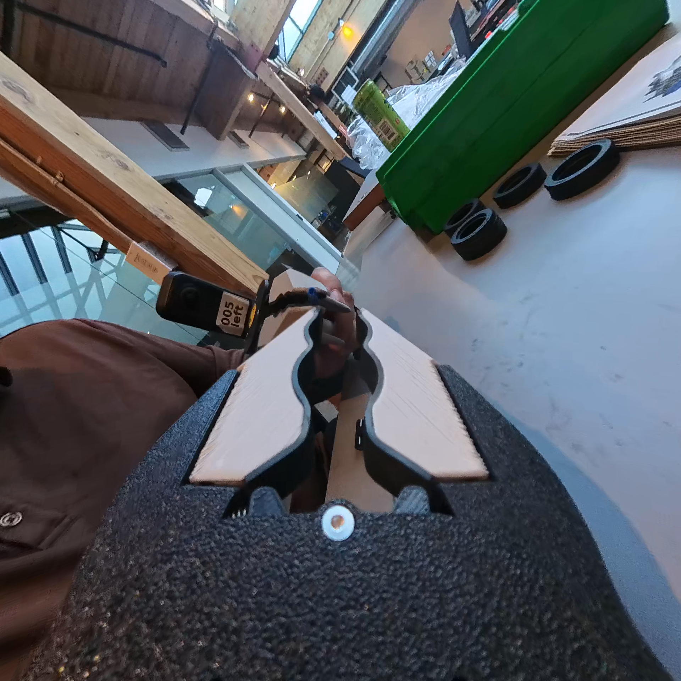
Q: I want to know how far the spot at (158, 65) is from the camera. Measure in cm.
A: Approximately 351.9cm.
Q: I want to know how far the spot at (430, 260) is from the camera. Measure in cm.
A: Approximately 34.2cm.
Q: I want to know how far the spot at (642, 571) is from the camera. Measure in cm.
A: Approximately 8.3cm.
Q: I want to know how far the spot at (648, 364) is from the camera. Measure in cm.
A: Approximately 11.3cm.
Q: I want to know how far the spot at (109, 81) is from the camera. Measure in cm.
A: Approximately 314.8cm.
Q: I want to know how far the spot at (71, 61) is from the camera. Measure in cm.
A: Approximately 270.2cm.
